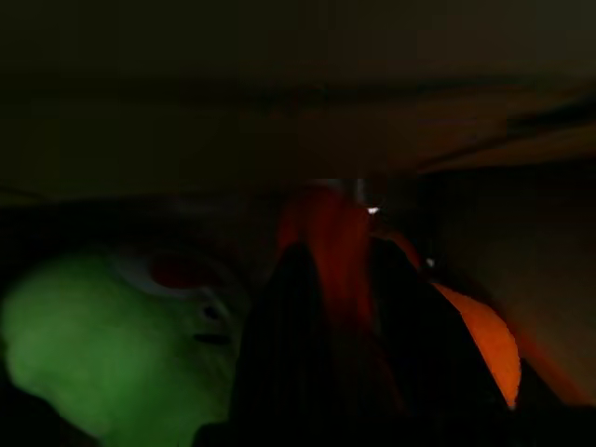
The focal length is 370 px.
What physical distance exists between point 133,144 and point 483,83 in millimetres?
61

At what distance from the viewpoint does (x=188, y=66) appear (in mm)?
44

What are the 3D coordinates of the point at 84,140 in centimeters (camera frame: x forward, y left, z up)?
(6.3, 3.6, 1.4)

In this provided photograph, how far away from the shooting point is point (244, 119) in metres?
0.063

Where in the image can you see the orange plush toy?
(480, 340)

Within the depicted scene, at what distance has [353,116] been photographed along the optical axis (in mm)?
68

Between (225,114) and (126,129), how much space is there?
17 millimetres

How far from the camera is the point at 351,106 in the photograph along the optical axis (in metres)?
0.064

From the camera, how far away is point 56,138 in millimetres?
61

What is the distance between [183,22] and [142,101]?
18 mm

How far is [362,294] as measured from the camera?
0.337ft

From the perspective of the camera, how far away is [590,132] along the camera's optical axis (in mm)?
91

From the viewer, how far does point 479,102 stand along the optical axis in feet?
0.209

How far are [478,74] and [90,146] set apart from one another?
6.6 cm

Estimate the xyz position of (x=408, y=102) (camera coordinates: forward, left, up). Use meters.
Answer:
(0.065, -0.020, 0.021)
